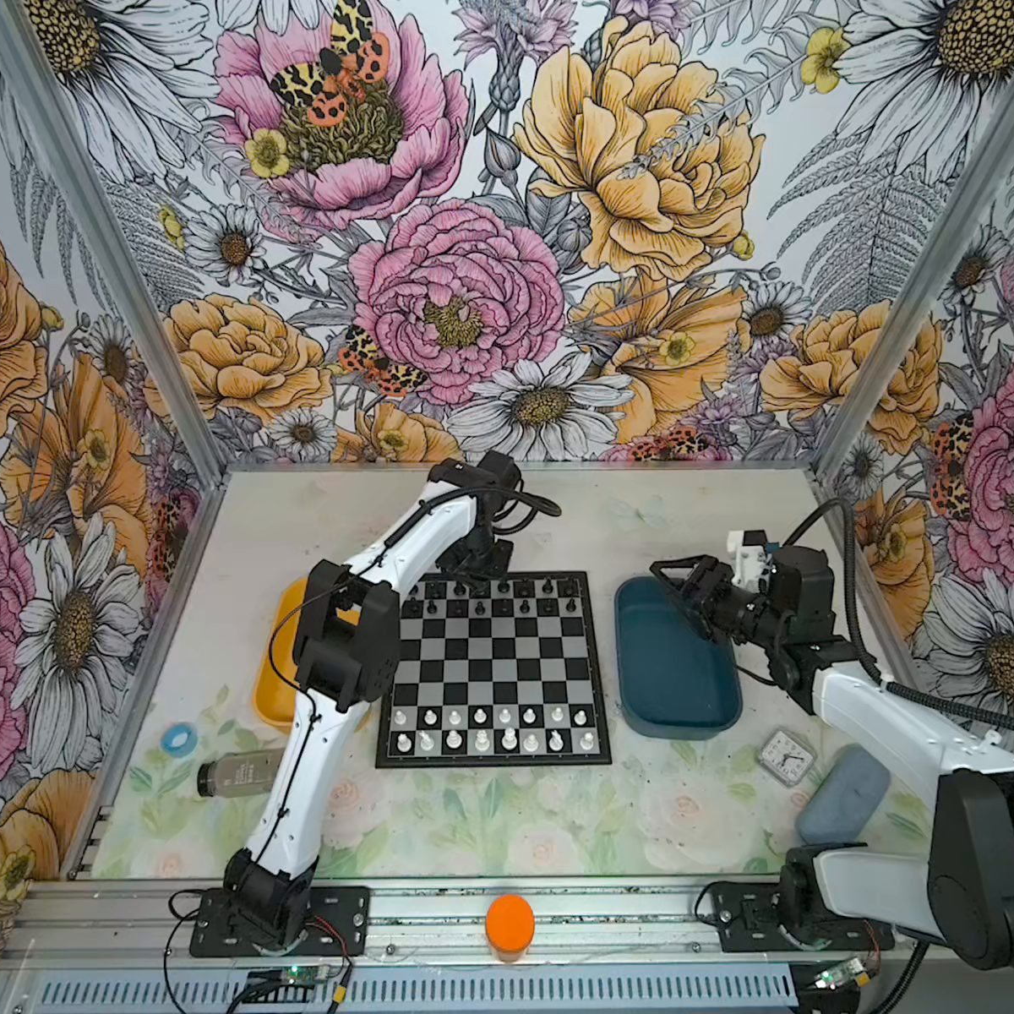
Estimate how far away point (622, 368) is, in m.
1.115
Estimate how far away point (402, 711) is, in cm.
88.3
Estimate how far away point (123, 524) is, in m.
0.982
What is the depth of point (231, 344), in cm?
107.1
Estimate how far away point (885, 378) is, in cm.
109.2
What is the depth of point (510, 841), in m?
0.814
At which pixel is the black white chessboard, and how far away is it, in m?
(490, 668), 0.947 m
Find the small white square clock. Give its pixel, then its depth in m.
(784, 755), 0.863 m
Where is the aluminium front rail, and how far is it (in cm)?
(97, 923), 76.9 cm
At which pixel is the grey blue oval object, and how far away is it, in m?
(843, 802), 0.812 m
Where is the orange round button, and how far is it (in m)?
(509, 922), 0.670 m
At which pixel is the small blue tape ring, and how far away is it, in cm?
(179, 739), 89.9 cm
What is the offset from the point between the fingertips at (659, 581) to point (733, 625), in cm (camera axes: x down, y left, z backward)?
4.3, -6.0, 10.9
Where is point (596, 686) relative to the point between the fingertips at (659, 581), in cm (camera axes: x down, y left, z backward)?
15.6, 7.7, -5.9
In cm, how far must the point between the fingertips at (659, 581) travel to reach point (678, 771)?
25.9
